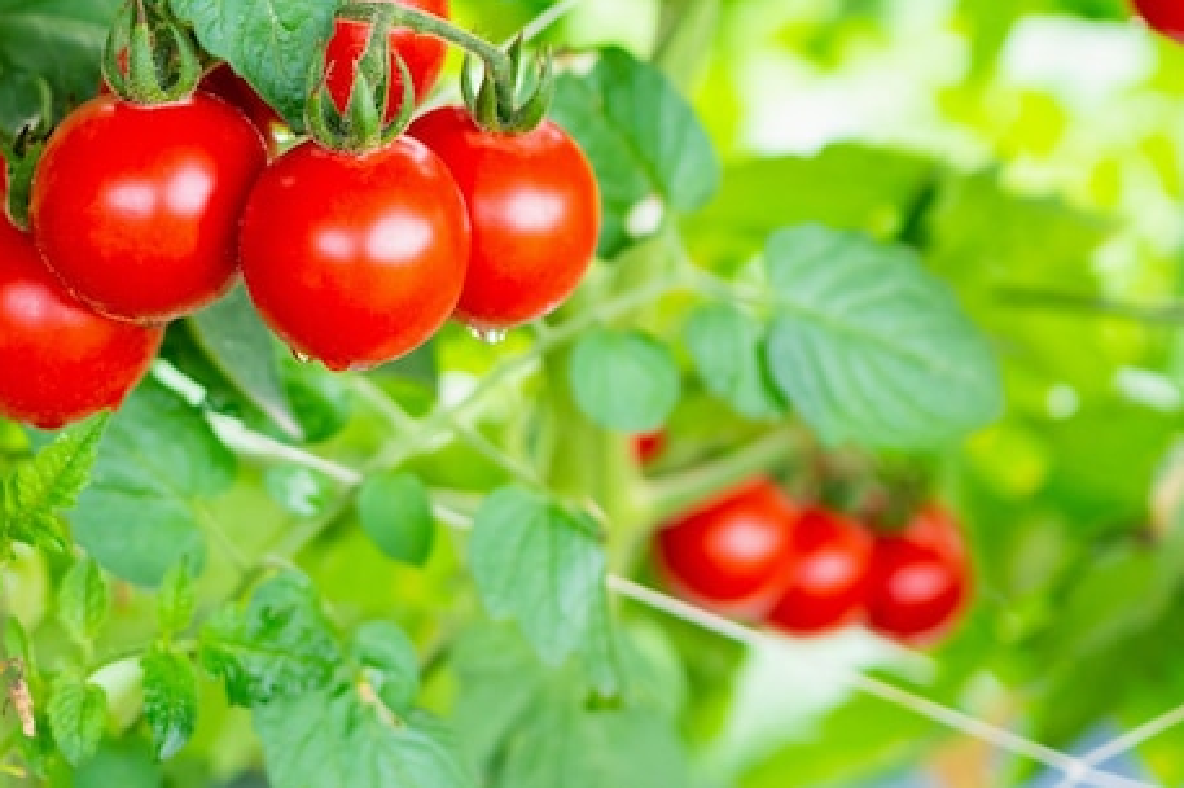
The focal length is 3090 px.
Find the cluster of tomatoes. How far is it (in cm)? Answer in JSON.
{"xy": [255, 221], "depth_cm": 38.9}
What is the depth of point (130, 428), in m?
0.47
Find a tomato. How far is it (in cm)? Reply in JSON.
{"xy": [27, 327], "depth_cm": 41.4}
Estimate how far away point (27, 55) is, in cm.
45.3
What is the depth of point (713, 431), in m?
0.69
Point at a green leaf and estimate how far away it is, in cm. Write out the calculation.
Location: (874, 343)
Edges: (768, 250), (972, 428)
Apparent size = sqrt((972 - 768)**2 + (428 - 250)**2) = 271 px
Real size ~ 4.7 cm
Depth = focal length * real size / apparent size = 3090 * 4.7 / 271 = 53.6 cm
